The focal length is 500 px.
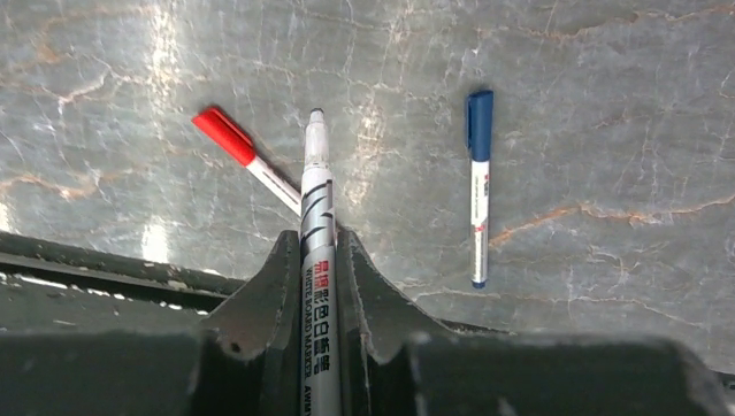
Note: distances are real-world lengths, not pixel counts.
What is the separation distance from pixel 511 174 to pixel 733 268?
182 mm

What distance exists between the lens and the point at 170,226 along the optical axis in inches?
12.81

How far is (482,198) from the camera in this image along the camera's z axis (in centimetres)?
31.2

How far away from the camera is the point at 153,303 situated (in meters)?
0.36

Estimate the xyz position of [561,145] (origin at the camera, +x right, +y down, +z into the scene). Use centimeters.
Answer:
(11.6, -3.8, 30.6)

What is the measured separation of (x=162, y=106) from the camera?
0.28 m

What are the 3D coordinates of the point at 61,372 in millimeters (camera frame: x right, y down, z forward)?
(-19, 10, 30)

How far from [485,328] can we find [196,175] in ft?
0.79

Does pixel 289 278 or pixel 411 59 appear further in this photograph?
pixel 411 59

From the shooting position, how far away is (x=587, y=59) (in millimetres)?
278

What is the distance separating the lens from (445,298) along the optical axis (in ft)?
1.21

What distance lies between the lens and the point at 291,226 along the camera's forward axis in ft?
1.08

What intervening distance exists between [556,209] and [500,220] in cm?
3.5

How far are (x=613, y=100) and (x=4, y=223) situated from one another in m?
0.40

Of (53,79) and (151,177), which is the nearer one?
(53,79)

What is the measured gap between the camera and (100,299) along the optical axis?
1.170 ft

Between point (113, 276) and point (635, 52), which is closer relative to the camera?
point (635, 52)
